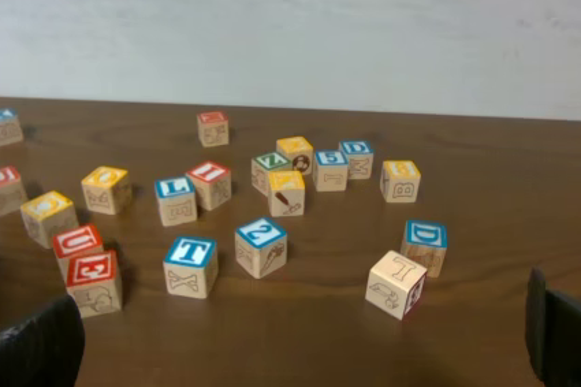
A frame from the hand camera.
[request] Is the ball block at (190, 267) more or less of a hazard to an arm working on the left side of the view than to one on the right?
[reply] More
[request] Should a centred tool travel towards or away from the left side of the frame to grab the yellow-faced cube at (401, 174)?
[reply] Away from
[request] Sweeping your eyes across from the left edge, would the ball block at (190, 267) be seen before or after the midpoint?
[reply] Before
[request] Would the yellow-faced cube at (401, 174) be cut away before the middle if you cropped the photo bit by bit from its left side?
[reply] No
